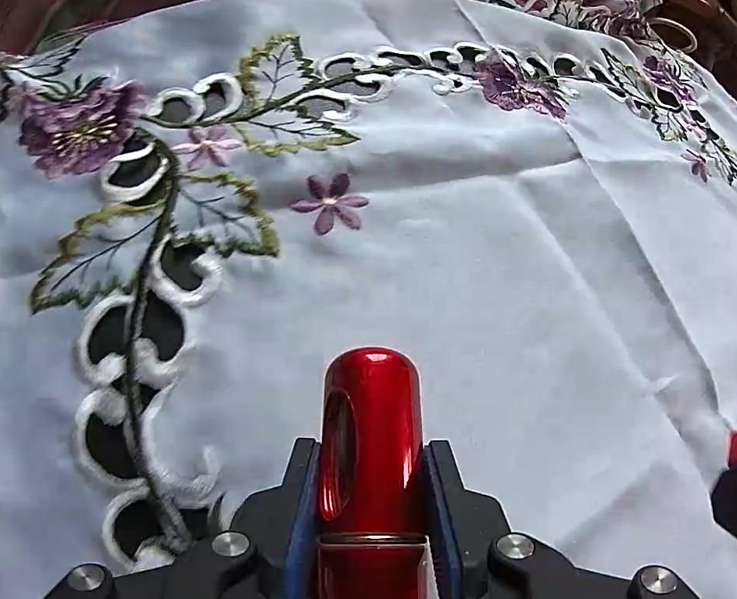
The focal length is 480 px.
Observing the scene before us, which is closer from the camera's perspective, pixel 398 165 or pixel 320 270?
pixel 320 270

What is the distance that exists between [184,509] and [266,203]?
11.2cm

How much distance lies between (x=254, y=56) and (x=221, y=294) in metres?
0.14

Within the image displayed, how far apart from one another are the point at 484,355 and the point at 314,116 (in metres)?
0.13

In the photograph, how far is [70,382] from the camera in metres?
0.13

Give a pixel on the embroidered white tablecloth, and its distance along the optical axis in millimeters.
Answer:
(531,264), 188 millimeters

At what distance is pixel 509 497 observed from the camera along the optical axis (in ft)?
0.46

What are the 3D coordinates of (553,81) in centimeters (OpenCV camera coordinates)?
(11.8, -14.1, 27.1)

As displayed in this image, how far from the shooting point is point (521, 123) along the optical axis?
0.23 meters

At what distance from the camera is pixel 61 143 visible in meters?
0.17

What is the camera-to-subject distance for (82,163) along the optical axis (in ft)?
0.56

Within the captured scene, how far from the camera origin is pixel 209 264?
0.526ft

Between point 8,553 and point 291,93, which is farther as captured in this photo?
point 291,93

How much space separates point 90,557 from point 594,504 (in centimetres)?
16.1

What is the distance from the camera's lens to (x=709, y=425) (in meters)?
0.17

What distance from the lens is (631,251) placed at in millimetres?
205

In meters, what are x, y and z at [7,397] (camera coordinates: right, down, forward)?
(-0.116, 0.030, 0.120)

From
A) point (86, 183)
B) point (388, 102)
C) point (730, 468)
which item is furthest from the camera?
point (388, 102)
